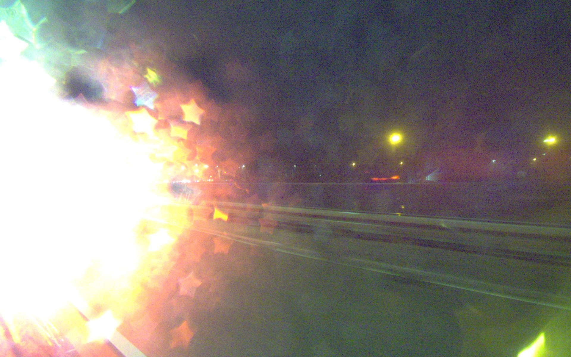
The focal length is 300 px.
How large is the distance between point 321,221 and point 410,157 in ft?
198

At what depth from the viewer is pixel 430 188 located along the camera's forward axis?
24.7 ft

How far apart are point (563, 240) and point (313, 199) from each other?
22.7ft

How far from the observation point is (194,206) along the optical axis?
9992 millimetres

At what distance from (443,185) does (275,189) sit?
5.92 metres

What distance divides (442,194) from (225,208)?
19.0ft

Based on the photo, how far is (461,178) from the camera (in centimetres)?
711

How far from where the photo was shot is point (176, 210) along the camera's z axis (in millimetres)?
12650

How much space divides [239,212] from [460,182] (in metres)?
5.60

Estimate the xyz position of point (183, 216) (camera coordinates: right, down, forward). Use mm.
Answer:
(-3582, 1371, 10851)

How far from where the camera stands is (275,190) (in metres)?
11.4

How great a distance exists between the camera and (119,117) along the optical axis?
112 inches

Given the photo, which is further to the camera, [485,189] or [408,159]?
[408,159]

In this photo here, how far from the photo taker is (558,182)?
19.7ft

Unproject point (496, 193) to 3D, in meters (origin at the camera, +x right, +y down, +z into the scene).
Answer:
(4.87, 0.35, 6.70)

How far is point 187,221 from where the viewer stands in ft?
32.6

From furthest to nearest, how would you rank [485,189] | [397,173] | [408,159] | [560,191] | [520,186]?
[408,159], [397,173], [560,191], [485,189], [520,186]

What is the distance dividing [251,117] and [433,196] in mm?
6673

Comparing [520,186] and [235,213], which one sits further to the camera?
[235,213]

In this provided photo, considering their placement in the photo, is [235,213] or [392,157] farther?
[392,157]

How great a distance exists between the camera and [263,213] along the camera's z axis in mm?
7513

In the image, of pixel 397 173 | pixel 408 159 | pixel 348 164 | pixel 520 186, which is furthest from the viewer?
pixel 408 159

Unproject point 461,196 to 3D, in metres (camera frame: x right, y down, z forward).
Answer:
(4.32, 0.45, 7.11)
